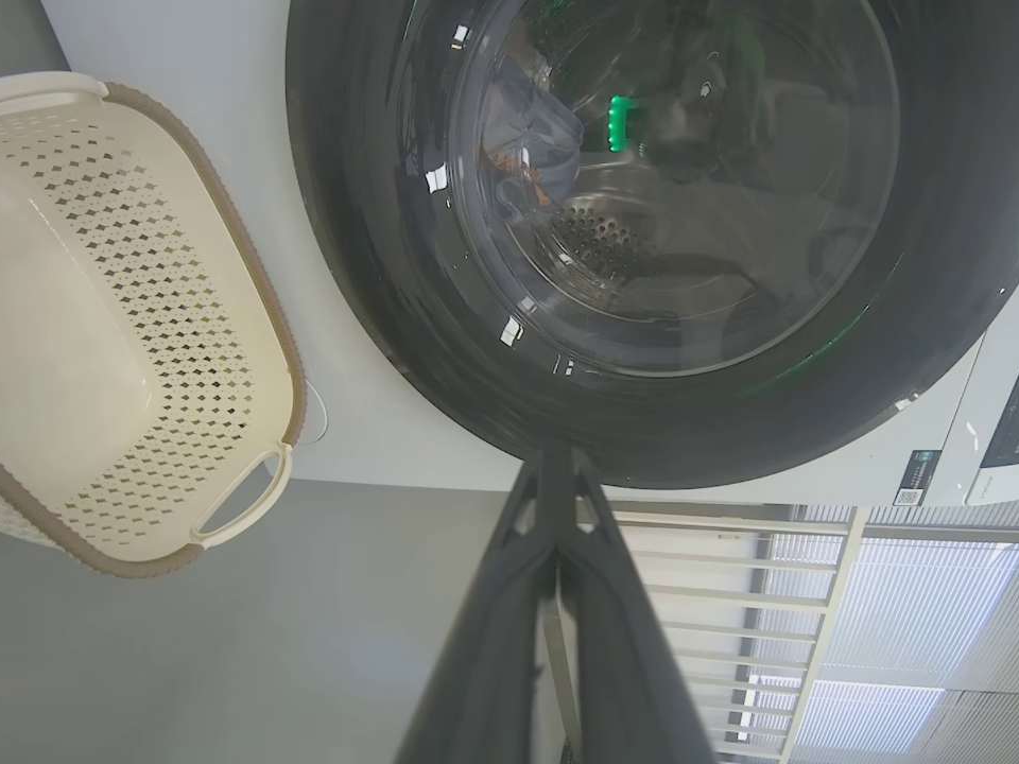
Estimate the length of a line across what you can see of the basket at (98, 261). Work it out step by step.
True size ≈ 29.0 cm
Edge pixels: (98, 83), (98, 569)
Size in the image = 569 - 83 = 486 px
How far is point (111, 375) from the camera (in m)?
0.43
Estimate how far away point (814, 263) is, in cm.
34.9
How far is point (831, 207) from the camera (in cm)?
33.2
